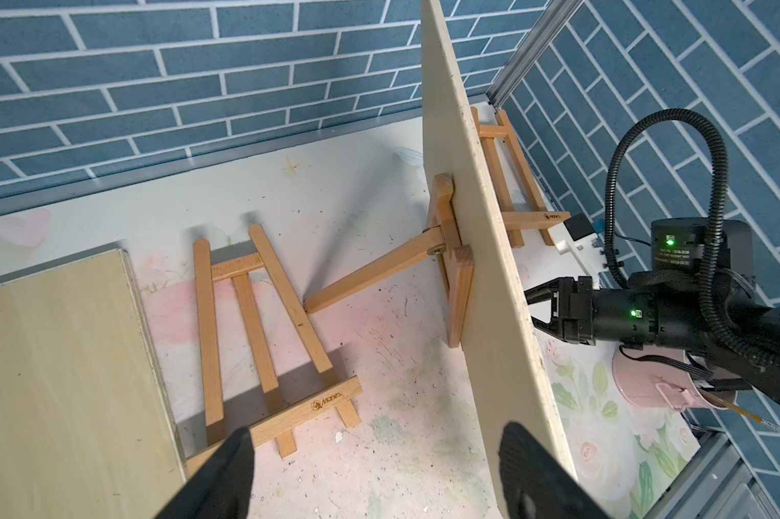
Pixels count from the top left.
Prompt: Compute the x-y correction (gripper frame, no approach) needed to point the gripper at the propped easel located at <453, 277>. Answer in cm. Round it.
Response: right by 7 centimeters, down by 9 centimeters

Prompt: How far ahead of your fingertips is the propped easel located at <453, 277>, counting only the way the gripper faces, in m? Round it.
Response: 0.20 meters

